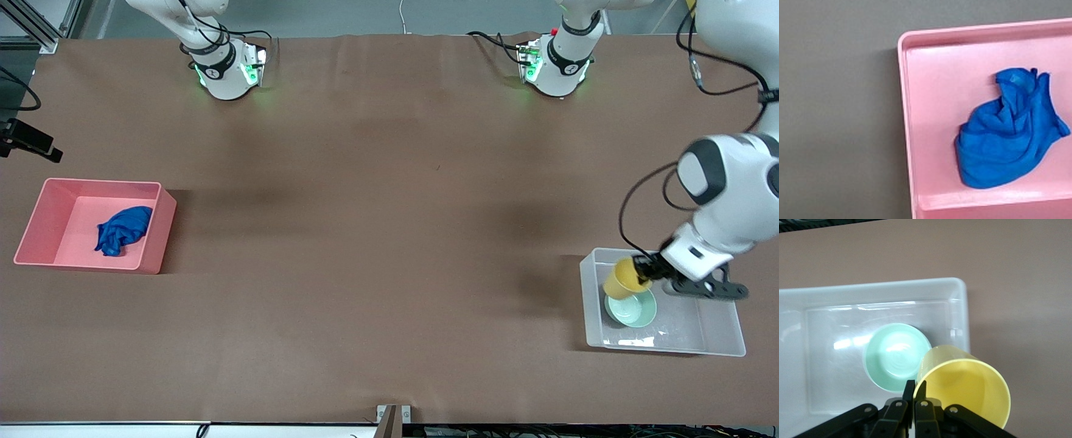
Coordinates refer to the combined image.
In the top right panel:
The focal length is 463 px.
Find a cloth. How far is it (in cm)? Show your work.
Location: (1012, 131)
Endpoints: (960, 174), (1049, 88)
Apparent size = √((1049 - 960)² + (174 - 88)²) = 124 px
True size ≈ 15.4 cm
Depth = focal length × true size / apparent size = 463 × 15.4 / 124 = 57.5 cm
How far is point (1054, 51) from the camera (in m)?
0.580
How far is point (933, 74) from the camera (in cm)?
58.8
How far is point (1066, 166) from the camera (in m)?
0.608
